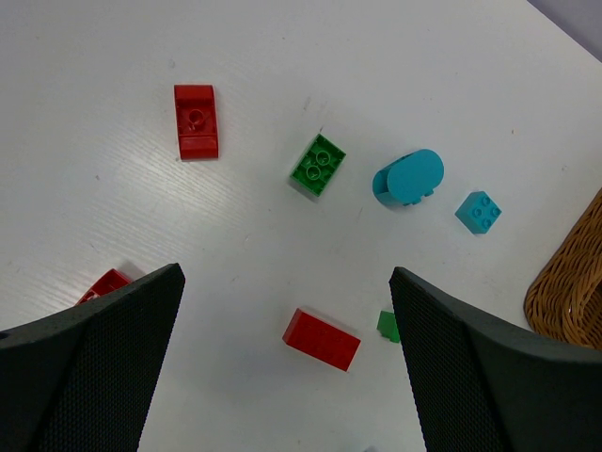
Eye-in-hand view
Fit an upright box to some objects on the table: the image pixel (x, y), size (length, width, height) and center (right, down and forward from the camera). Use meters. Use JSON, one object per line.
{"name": "red toy block", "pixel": [195, 105], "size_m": [0.059, 0.032, 0.019], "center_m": [-0.087, -0.085, 0.308]}
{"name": "green toy block", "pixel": [315, 169], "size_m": [0.048, 0.032, 0.021], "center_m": [0.015, -0.054, 0.333]}
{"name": "blue toy block", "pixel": [416, 175], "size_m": [0.064, 0.042, 0.031], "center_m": [0.099, -0.043, 0.349]}
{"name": "blue toy block", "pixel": [479, 212], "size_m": [0.033, 0.033, 0.021], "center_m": [0.180, -0.013, 0.376]}

